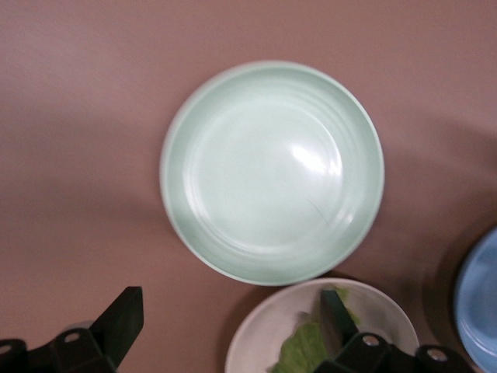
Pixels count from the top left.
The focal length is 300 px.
In the photo, the pale mint-green plate near (273, 174) is found to the right of the gripper.
The camera is separated from the pale mint-green plate near (273, 174) by 29 cm.
With respect to the fingers, the blue plate near (475, 299) is located on the right.
